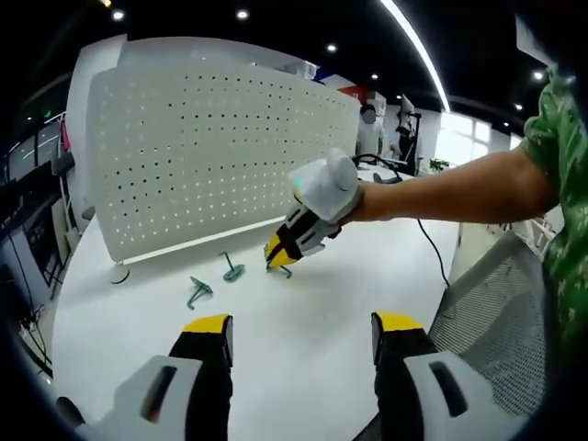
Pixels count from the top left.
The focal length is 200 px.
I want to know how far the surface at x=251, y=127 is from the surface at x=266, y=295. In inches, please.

12.5in

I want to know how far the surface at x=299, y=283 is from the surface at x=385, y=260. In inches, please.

7.8in

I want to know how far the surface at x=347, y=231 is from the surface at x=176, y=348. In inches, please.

18.1in

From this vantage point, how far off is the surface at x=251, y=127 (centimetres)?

35.2cm

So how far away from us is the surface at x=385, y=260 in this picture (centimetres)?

37.8cm

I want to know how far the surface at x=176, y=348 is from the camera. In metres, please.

0.060m

